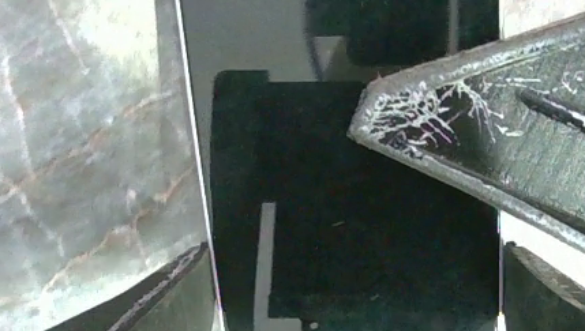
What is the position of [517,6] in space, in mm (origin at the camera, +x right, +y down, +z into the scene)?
(80, -57, 202)

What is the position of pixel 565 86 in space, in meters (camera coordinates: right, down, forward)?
(0.056, -0.016, 0.116)

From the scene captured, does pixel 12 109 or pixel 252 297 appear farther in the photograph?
pixel 252 297

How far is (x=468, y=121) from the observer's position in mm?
123

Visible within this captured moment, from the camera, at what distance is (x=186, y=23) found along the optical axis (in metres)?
0.14

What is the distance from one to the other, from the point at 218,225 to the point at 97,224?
28 millimetres

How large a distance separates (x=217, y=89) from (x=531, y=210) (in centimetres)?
7.8

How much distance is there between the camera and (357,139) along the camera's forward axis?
0.13 m

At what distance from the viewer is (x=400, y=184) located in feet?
0.48

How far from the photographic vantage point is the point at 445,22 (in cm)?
14.0

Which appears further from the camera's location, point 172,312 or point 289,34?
point 289,34

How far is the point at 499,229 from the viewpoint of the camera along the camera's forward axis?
146 mm

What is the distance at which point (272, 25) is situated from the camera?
142mm

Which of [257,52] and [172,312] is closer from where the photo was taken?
[172,312]

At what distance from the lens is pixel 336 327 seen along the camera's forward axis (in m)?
0.15

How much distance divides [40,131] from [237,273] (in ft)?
0.18

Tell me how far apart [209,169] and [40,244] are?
1.61 inches

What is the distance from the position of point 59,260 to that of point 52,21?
0.05m

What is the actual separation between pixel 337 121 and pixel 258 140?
2.0 centimetres

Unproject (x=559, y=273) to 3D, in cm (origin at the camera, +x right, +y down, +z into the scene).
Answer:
(5.5, 2.2, 11.4)

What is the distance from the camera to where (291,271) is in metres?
0.15
